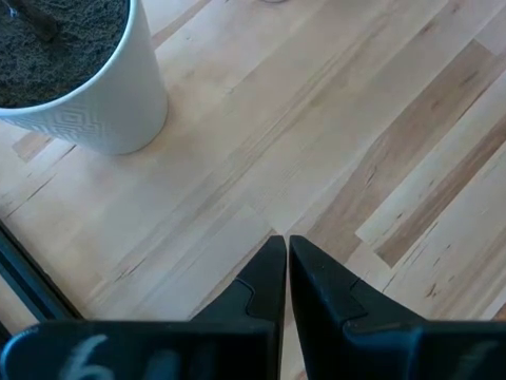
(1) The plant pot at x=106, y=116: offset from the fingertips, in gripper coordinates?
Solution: 11.3 cm left, 2.6 cm up, 13.6 cm forward
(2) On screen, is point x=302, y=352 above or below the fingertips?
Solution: Below
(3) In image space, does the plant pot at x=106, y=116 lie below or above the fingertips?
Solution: Above
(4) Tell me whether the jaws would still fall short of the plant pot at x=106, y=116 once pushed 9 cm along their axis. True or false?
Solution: True
